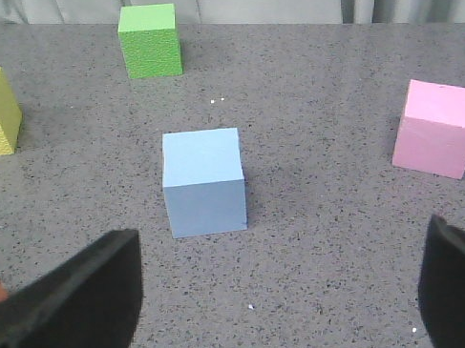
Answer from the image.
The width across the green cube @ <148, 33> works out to 6.1 cm.
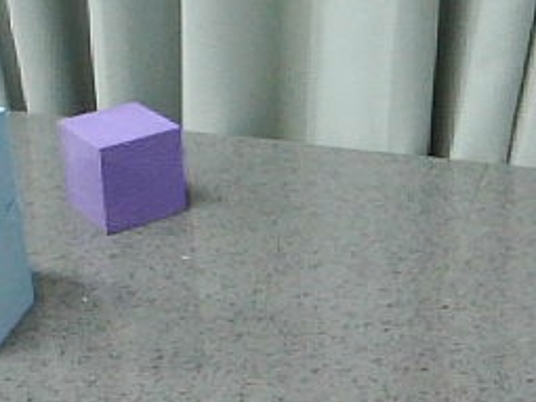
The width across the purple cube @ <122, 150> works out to 7.6 cm.
